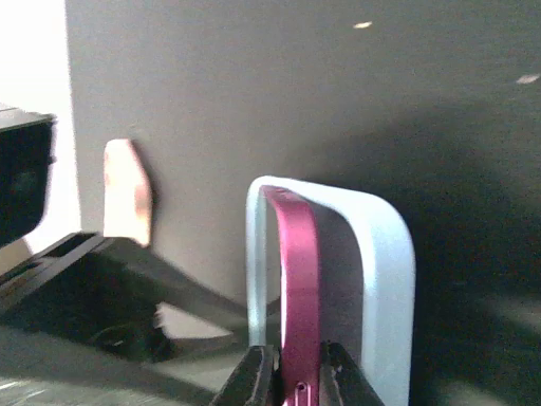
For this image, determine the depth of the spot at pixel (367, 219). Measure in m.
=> I'd say 0.088 m.
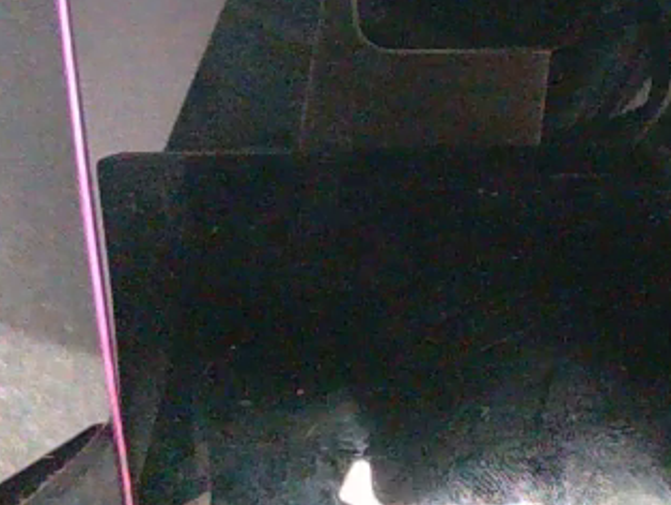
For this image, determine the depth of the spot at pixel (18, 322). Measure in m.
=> I'd say 0.114 m.
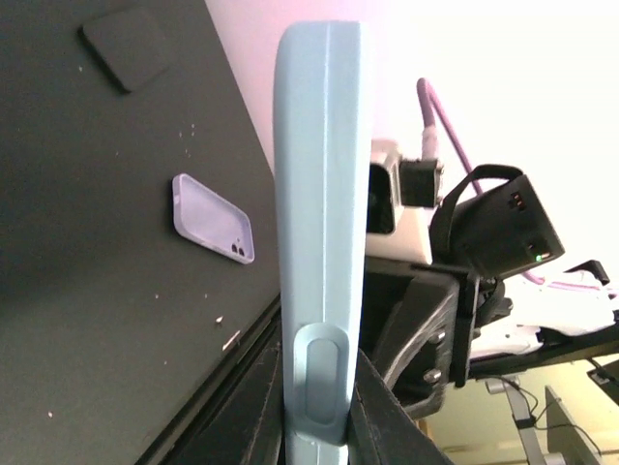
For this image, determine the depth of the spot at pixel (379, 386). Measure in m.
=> I'd say 0.070 m.
